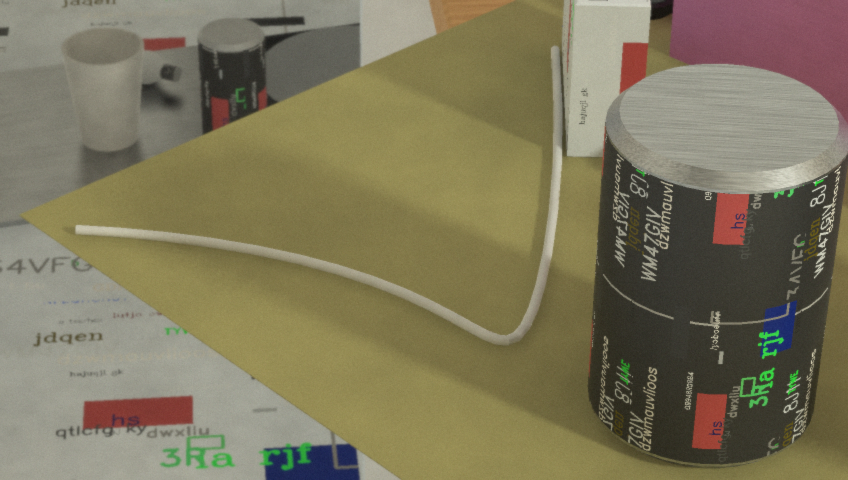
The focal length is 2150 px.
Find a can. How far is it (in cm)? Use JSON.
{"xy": [714, 262], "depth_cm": 63.4}
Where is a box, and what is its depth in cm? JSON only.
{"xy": [600, 64], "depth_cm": 81.9}
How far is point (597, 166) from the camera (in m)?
0.836
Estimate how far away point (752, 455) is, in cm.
67.6
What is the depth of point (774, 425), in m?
0.673
